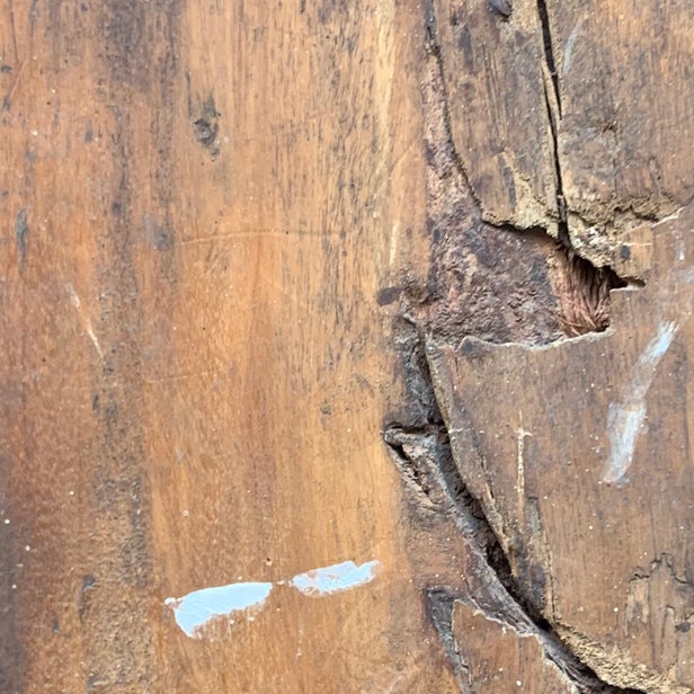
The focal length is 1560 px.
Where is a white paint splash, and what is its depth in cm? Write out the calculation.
Location: (260, 593)
Edge pixels: (171, 615), (379, 567)
Span in pixels = √((379 − 171)² + (615 − 567)²) = 213 px
Real span ≈ 4.8 cm
Distance = focal length × real span ÷ span in pixels = 1560 × 4.8 ÷ 213 = 35.2 cm
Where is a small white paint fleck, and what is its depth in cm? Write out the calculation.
Location: (634, 407)
Edge pixels: (604, 485), (665, 320)
Span in pixels = √((665 − 604)² + (485 − 320)²) = 176 px
Real span ≈ 4.0 cm
Distance = focal length × real span ÷ span in pixels = 1560 × 4.0 ÷ 176 = 35.5 cm
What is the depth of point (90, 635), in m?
0.36
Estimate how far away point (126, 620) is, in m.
0.36
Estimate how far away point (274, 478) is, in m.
0.36
